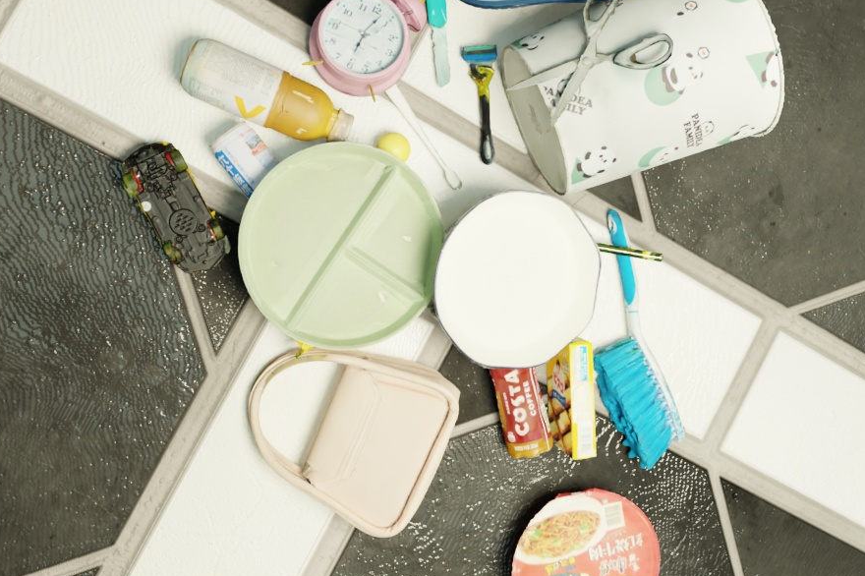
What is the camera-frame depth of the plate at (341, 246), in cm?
100.2
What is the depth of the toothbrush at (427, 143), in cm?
107.6
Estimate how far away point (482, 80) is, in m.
1.079
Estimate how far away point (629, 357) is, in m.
1.107
